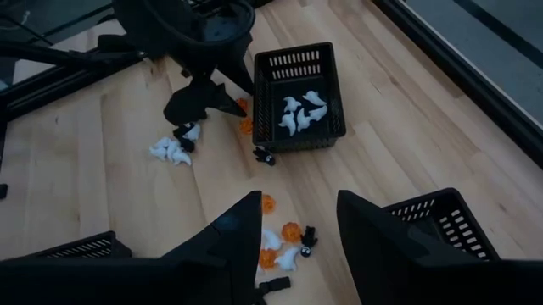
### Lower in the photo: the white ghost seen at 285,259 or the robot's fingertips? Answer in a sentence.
The white ghost seen at 285,259 is lower in the photo.

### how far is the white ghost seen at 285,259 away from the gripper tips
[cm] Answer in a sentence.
Measured from the fingertips, the white ghost seen at 285,259 is 22.7 centimetres away.

